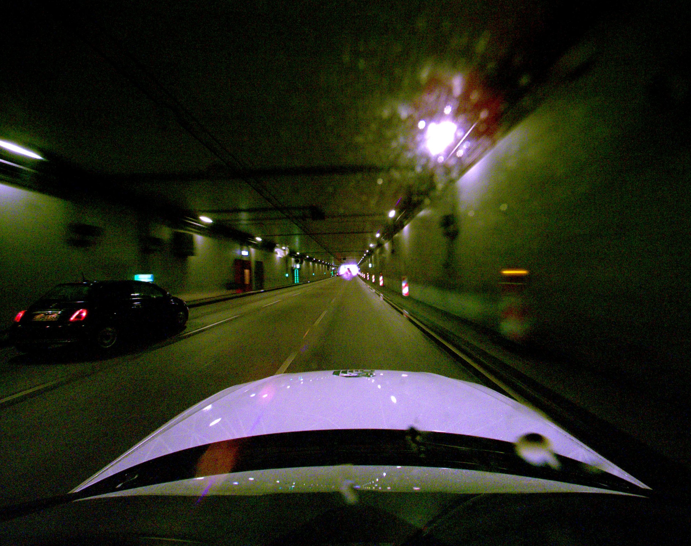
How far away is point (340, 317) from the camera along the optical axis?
9225 millimetres

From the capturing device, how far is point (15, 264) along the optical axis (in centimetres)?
711

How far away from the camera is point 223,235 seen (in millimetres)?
18762

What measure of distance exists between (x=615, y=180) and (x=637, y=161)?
265mm

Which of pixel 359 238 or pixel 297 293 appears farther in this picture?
pixel 359 238

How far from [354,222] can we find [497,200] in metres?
13.1

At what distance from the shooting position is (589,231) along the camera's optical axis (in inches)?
138

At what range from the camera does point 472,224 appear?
6.90 metres

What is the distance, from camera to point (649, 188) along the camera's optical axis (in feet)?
9.14

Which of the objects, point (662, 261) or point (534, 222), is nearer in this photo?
point (662, 261)

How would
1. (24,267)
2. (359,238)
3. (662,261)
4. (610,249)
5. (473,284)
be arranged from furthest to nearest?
(359,238) > (24,267) > (473,284) > (610,249) > (662,261)

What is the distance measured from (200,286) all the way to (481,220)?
51.2 ft

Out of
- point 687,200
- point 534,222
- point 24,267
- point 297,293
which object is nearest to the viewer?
point 687,200

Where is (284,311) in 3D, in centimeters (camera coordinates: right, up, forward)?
(-275, -162, 1074)

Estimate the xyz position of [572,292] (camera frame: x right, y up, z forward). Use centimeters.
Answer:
(326, -30, 379)

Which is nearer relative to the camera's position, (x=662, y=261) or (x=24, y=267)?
(x=662, y=261)

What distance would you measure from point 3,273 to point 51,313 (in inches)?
182

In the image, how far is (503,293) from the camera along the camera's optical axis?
4.68 meters

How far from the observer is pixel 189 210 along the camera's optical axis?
1408cm

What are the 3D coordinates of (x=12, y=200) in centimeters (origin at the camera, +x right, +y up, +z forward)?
(-925, 191, 708)

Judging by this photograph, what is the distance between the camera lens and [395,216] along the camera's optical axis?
16492 millimetres

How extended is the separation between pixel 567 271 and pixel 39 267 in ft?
42.8

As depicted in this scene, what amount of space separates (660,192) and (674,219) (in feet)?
1.05
